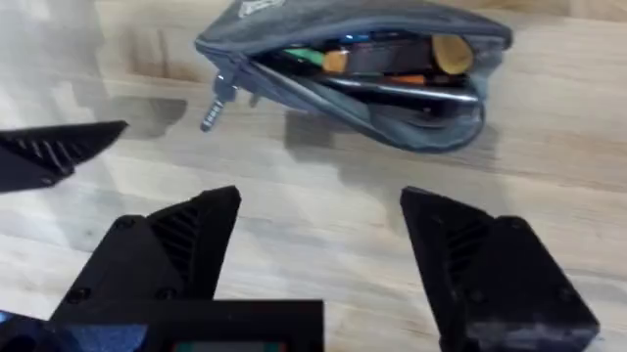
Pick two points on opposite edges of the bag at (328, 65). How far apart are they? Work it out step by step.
Real size ≈ 21.5 cm
Endpoints: (201, 53), (486, 82)
Size in the image = √((486 − 201)² + (82 − 53)²) = 286 px
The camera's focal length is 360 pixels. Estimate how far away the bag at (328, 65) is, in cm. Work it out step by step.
Distance from the camera = focal length × real size ÷ size in the image = 360 × 21.5 ÷ 286 = 27.1 cm
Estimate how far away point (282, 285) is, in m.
0.41
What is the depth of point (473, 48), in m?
0.28
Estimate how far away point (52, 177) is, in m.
0.25
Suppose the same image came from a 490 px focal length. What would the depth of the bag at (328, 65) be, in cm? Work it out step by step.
Distance from the camera = focal length × real size ÷ size in the image = 490 × 21.5 ÷ 286 = 36.8 cm
